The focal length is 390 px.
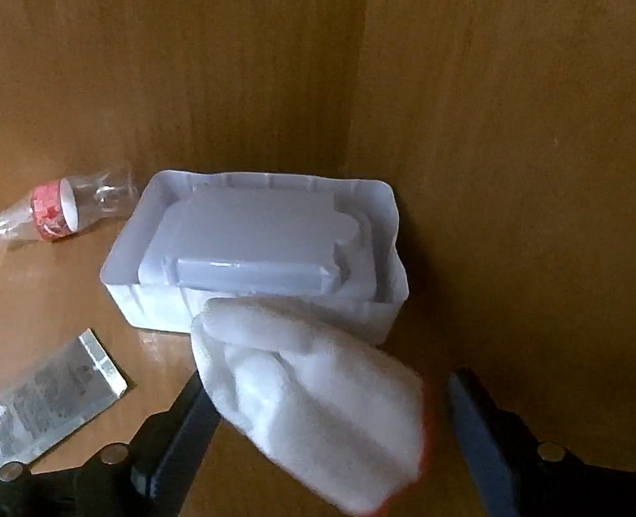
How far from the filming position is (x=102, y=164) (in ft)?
0.629

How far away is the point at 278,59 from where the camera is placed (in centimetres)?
18.3

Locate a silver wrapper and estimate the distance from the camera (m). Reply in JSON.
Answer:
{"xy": [46, 405], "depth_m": 0.117}

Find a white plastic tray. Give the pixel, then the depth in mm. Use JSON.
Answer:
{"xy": [261, 247], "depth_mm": 148}

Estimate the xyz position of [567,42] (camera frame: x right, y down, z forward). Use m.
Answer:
(0.063, -0.056, 0.073)

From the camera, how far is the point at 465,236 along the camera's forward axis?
137 mm

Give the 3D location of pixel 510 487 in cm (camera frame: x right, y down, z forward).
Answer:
(3.8, 4.6, 6.2)

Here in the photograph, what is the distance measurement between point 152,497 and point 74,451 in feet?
0.261

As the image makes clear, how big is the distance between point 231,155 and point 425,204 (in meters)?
0.117

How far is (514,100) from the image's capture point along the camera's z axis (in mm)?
98

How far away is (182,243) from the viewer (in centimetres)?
14.9

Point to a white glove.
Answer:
(318, 412)

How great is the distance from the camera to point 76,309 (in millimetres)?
157

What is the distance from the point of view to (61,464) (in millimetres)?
107

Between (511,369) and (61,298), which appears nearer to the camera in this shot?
(511,369)

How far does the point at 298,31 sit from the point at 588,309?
0.581ft

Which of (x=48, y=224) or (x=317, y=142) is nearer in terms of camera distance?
(x=48, y=224)

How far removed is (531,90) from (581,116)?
0.019m

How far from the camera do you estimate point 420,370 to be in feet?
0.488

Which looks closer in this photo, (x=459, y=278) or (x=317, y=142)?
(x=459, y=278)

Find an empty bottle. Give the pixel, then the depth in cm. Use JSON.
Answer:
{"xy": [52, 212], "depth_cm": 16.9}
